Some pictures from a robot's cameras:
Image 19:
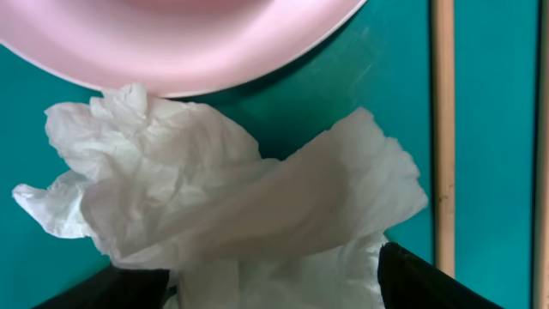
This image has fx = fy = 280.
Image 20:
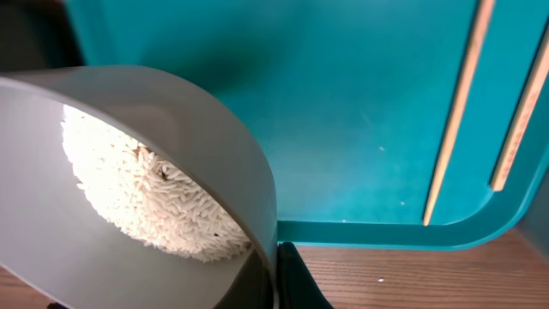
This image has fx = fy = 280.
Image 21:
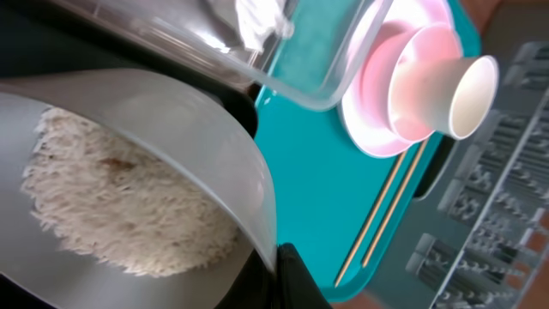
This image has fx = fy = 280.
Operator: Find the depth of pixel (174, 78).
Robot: 20.4 cm.
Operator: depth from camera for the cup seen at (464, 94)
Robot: 25.4 cm.
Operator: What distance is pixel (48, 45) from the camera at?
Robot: 16.4 cm.
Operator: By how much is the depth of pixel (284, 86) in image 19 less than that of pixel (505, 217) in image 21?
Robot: 48.1 cm.
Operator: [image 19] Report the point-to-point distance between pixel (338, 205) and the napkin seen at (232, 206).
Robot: 2.8 cm.
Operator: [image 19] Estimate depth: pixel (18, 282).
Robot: 13.8 cm.
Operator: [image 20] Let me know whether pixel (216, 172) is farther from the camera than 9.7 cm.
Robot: No.
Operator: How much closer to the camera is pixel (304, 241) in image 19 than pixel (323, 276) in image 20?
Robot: 20.7 cm.
